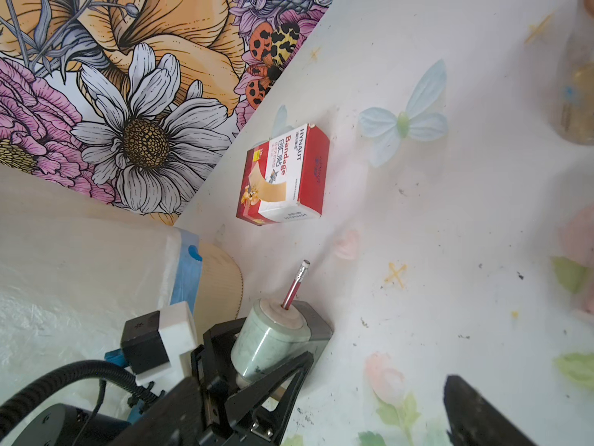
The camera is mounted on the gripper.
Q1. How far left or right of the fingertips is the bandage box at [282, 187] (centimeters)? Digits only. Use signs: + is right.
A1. -5

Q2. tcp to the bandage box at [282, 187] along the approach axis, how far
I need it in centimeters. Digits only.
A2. 26

